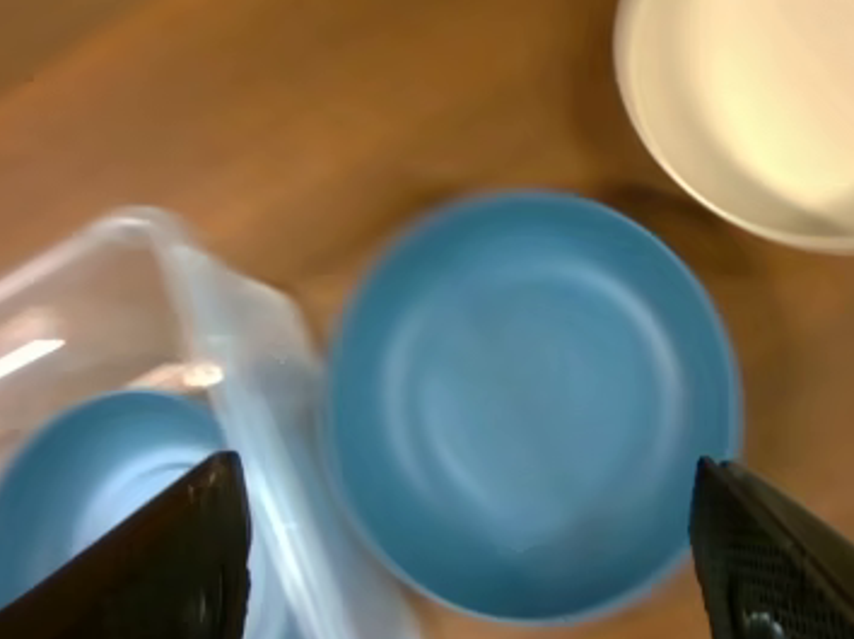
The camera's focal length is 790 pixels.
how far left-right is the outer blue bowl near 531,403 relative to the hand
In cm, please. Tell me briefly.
Something like 2.0 cm to the right.
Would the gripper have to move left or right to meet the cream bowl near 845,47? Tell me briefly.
I'd say right.
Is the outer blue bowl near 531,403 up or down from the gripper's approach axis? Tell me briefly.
The gripper should go down.
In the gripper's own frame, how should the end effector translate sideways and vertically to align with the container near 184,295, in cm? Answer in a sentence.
It's 12.6 cm to the left and 9.5 cm down in the gripper's frame.
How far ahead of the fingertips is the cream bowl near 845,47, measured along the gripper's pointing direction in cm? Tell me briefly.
Roughly 34.1 cm.
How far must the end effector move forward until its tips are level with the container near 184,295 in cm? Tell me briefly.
Approx. 20.2 cm.
